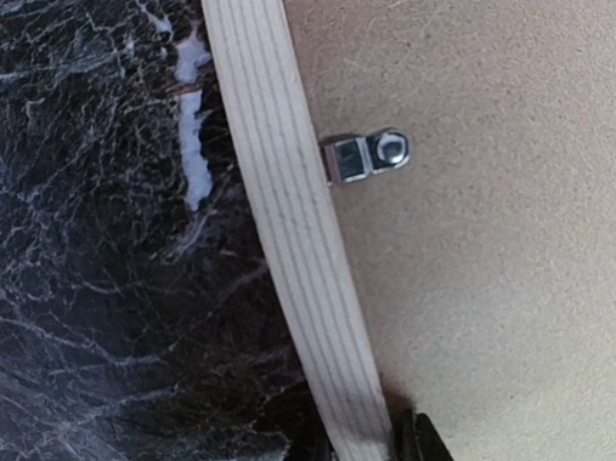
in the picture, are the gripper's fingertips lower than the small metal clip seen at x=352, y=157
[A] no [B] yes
B
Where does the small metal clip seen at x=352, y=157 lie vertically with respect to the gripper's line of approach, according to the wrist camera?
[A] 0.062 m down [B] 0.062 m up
B
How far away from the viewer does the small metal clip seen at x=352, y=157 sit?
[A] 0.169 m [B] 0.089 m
B
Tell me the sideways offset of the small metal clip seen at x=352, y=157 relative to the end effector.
0.004 m left
